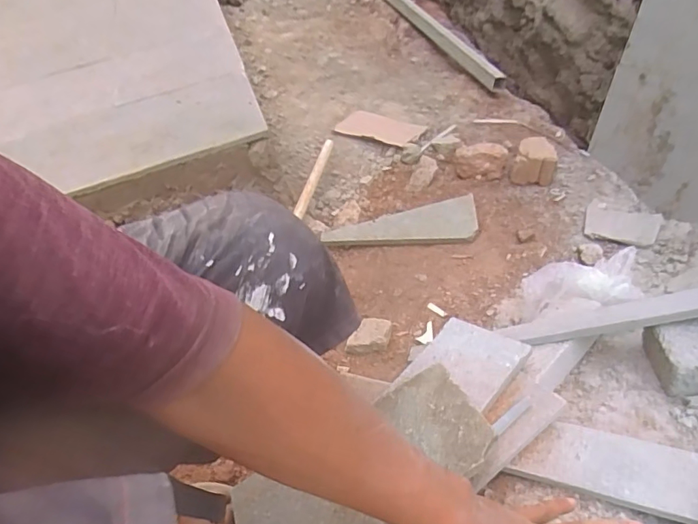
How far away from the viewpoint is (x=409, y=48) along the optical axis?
5.367 ft

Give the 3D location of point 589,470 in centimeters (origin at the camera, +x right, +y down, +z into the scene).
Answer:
(25.8, 22.3, 48.9)

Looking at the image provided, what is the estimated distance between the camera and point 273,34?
1949 mm

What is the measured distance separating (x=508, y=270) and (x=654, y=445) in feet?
1.35

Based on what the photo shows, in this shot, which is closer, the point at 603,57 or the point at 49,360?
the point at 49,360

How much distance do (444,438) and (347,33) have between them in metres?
1.71

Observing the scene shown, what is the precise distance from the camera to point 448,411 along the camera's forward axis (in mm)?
534

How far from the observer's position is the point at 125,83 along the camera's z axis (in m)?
1.39

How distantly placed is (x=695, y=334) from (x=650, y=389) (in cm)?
8.4

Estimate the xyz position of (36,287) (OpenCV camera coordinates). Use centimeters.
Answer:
(-13.4, 1.3, 22.7)

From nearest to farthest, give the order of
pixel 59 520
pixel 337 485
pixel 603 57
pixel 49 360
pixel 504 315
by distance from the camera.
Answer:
pixel 59 520
pixel 49 360
pixel 337 485
pixel 504 315
pixel 603 57

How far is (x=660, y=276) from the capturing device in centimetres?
76.9

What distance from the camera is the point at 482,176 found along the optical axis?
1046mm

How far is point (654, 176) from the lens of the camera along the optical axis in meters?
1.60

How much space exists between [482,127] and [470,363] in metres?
0.78

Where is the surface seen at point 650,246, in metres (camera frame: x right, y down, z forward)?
(0.513, -0.023, 0.814)

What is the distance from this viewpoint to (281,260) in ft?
1.17

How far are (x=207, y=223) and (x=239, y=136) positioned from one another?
0.71 meters

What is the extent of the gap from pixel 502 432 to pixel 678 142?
142.9 cm

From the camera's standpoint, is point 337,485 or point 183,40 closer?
point 337,485

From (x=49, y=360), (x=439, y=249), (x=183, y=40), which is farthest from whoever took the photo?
(x=183, y=40)

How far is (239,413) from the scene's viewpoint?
282mm

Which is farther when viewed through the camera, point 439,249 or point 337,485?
point 439,249
